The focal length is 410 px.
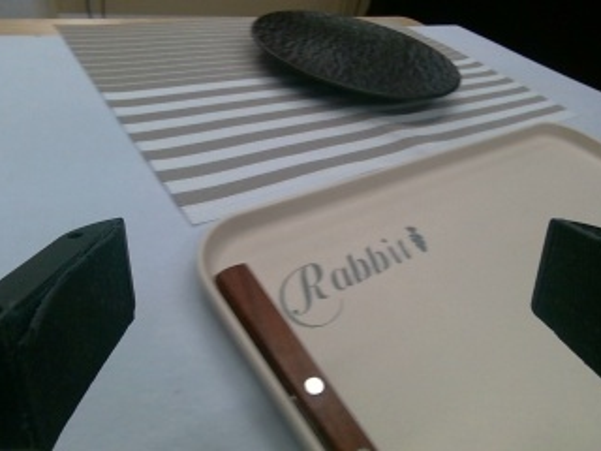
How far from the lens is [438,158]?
0.30 metres

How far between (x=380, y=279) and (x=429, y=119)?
8.47 inches

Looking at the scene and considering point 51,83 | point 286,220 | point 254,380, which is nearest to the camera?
point 254,380

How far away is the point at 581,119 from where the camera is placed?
45.1cm

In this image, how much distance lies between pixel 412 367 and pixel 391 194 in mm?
119

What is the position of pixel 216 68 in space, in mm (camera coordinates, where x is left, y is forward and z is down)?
(74, 356, -138)

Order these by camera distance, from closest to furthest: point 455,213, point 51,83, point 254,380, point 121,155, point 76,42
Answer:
point 254,380 < point 121,155 < point 455,213 < point 51,83 < point 76,42

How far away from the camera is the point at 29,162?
0.22 meters

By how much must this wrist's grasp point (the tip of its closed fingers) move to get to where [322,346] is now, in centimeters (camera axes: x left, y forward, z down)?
(-0.2, 5.8, 4.8)

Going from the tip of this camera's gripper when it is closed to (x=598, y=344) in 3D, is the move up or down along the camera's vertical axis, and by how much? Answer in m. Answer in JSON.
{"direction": "down", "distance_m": 0.021}

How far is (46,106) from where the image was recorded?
0.26 meters

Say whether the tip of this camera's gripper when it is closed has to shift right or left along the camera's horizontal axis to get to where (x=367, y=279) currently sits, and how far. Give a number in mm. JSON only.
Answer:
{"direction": "right", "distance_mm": 26}

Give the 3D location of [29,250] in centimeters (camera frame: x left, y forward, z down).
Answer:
(12.1, 17.7, 1.1)

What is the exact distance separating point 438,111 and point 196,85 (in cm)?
22.0

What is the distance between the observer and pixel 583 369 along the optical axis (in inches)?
7.53

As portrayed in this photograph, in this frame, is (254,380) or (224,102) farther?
(224,102)

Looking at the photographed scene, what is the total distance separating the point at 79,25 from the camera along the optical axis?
373mm

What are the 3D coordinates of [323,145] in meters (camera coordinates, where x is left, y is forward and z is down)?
(-0.017, 0.296, -0.058)

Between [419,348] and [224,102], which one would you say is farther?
[224,102]

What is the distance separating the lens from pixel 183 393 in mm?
146

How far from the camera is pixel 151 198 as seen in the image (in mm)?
218

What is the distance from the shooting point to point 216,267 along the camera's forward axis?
0.19 m

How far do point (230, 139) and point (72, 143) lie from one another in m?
0.10

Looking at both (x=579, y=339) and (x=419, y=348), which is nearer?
(x=579, y=339)

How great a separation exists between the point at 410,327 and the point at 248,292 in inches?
3.02

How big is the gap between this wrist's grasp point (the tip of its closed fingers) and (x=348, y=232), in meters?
0.12

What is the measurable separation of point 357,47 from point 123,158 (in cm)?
29.9
